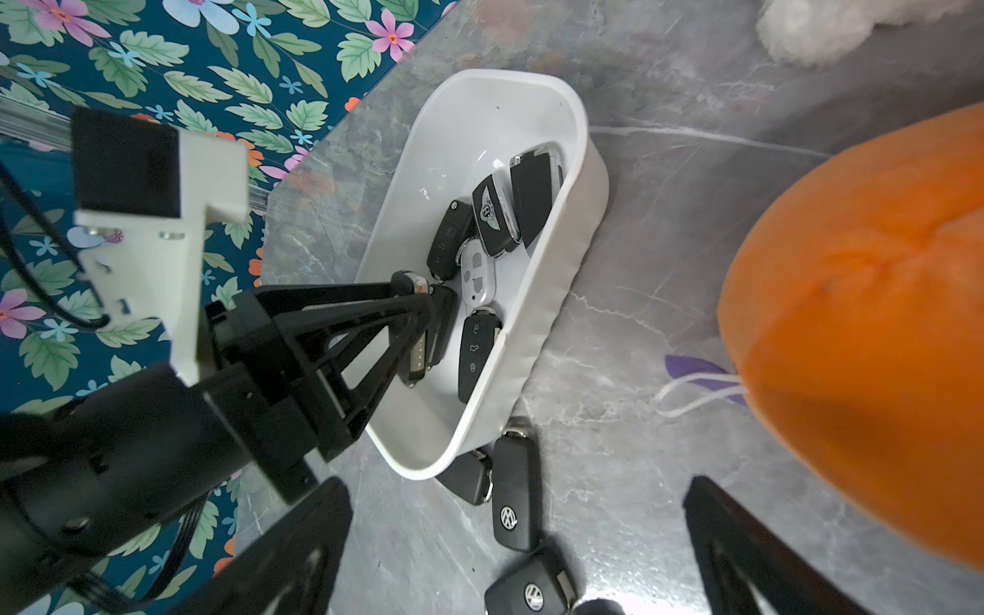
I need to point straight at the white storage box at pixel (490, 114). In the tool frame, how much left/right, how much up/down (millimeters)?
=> left 14 mm; up 89 mm
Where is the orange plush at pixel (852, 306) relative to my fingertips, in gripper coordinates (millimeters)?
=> right 84 mm; up 49 mm; forward 12 mm
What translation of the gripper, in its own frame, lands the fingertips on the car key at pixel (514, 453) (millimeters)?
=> right 5 mm; down 101 mm; forward 101 mm
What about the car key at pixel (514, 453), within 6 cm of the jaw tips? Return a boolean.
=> false
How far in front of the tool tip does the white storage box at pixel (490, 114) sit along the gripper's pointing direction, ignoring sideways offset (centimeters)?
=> 23.4 cm
